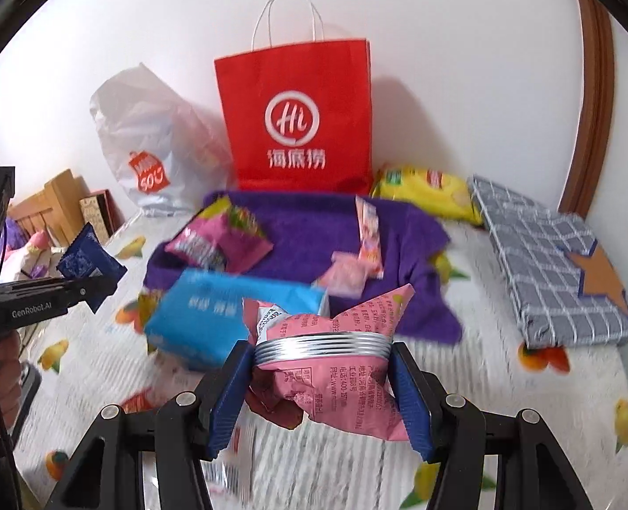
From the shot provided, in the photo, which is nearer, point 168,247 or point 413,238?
point 168,247

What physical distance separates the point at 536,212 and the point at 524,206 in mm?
27

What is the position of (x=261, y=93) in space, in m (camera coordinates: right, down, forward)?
(-0.077, -0.239, 0.344)

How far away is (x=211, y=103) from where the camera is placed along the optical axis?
47.9 cm

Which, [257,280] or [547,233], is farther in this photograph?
[547,233]

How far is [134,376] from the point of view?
22.3cm

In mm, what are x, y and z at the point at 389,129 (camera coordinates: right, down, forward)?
(136, -235, 452)

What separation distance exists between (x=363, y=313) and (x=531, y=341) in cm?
22.3

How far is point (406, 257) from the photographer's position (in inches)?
11.50

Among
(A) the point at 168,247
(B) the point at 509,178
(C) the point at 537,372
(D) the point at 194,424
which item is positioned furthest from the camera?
(B) the point at 509,178

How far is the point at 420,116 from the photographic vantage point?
1.388ft

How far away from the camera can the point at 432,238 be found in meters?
0.329

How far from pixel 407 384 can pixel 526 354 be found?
228mm

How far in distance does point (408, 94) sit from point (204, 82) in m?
0.403

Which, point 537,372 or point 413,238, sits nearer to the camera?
point 537,372

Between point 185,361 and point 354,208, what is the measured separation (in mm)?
305

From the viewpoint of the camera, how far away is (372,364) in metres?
0.095

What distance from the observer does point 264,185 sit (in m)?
0.445

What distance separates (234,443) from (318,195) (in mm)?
346

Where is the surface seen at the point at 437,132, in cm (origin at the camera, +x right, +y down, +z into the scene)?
(22.5, -23.2, 43.2)

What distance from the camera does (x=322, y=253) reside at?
0.349 metres

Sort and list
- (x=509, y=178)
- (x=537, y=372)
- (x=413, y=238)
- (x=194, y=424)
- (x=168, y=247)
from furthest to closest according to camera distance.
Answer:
(x=509, y=178), (x=413, y=238), (x=168, y=247), (x=537, y=372), (x=194, y=424)

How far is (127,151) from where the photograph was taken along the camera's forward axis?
38.6 centimetres
